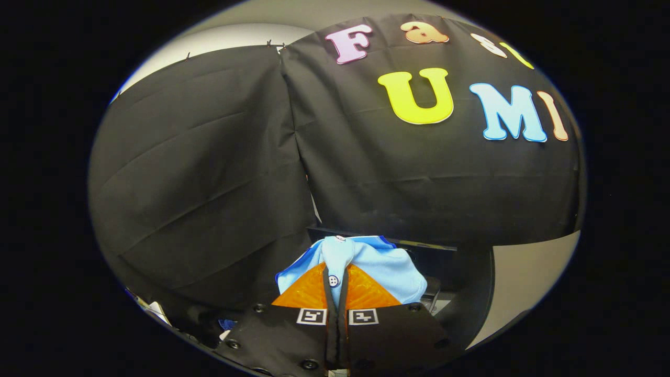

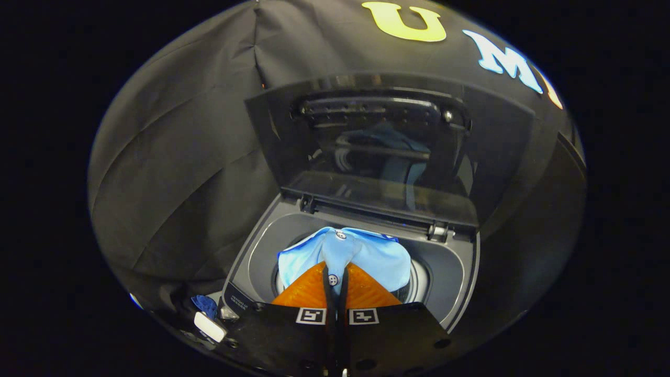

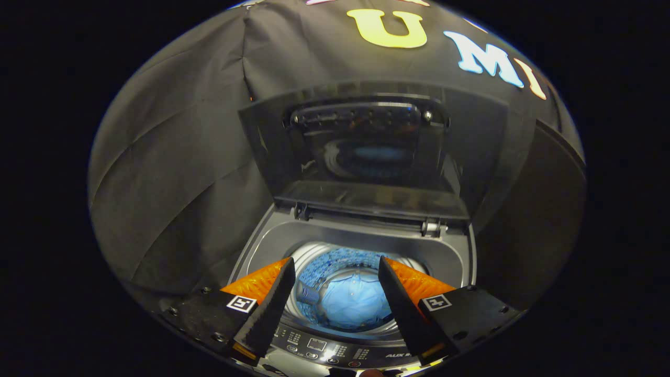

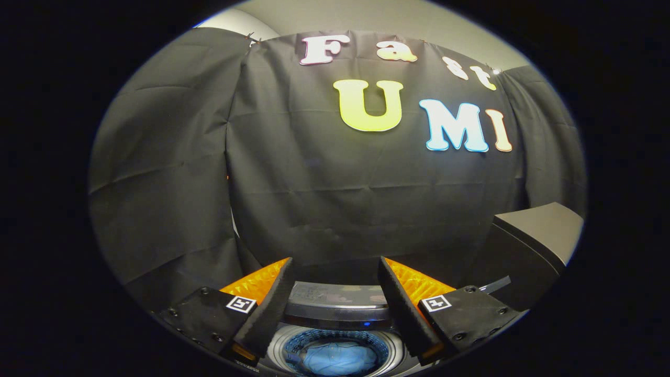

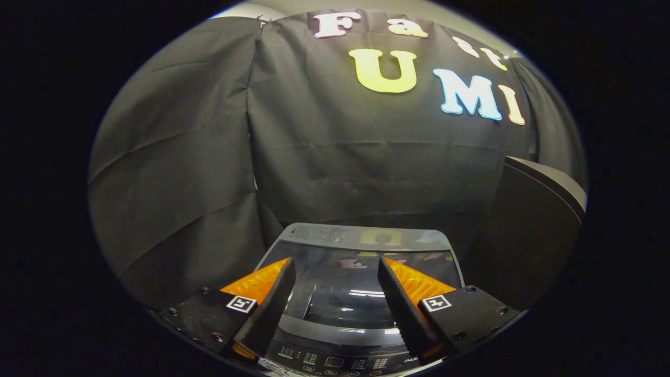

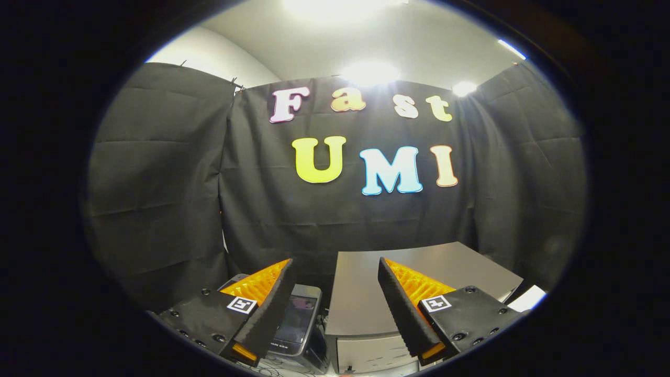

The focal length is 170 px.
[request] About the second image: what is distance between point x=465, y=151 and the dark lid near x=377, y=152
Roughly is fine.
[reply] It comes to 11 centimeters.
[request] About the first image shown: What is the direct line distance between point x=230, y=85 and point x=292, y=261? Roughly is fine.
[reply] I'd say 115 centimeters.
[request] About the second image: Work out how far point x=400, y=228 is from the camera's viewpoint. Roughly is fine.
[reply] I'd say 27 centimeters.
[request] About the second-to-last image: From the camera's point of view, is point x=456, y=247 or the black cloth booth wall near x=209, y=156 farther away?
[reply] Point x=456, y=247, by depth.
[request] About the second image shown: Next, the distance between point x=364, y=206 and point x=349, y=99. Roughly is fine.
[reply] Around 20 centimeters, point to point.
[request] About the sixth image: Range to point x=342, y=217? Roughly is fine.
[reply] The depth is 99 centimeters.
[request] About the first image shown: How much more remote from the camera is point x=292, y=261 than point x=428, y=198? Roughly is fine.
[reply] by 14 centimeters
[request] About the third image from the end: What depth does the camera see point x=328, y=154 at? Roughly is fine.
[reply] Roughly 69 centimeters.
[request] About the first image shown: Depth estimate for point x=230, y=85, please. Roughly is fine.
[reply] Roughly 53 centimeters from the viewpoint.
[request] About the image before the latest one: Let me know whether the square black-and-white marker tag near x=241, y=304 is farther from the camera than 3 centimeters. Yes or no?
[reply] Yes
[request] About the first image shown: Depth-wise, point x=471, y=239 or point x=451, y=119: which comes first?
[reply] That would be point x=451, y=119.
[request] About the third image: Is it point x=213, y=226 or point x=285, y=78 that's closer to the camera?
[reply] It's point x=285, y=78.
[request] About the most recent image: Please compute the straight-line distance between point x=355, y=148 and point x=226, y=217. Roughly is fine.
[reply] Around 92 centimeters.
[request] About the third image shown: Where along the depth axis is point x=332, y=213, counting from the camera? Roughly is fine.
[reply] I'd say 32 centimeters.
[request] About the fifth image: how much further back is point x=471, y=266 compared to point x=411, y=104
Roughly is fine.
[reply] The gap is 16 centimeters.
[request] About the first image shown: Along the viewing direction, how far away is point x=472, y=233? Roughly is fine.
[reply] About 68 centimeters from the camera.
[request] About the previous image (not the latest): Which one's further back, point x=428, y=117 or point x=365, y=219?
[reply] Point x=365, y=219, it's more distant.
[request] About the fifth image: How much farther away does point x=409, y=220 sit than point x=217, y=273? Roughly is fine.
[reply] Point x=409, y=220 is farther by 28 centimeters.
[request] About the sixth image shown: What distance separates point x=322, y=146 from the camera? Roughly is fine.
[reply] The camera is 100 centimeters from point x=322, y=146.
